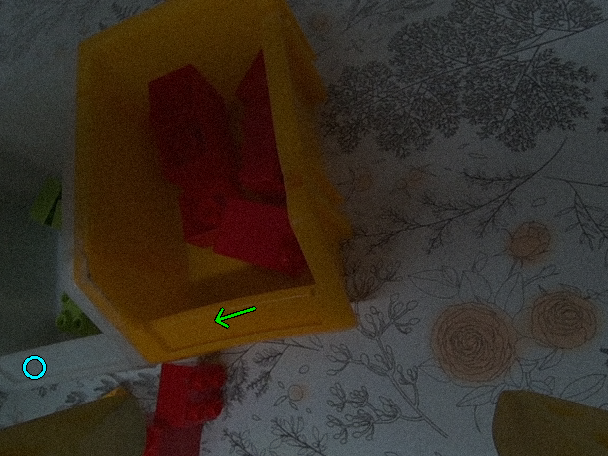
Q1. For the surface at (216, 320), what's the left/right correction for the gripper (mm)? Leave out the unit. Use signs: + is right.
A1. -49

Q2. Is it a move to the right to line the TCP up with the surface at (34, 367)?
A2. No

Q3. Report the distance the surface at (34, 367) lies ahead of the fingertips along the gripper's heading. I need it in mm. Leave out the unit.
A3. 129

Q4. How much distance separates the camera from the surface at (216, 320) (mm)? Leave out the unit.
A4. 207

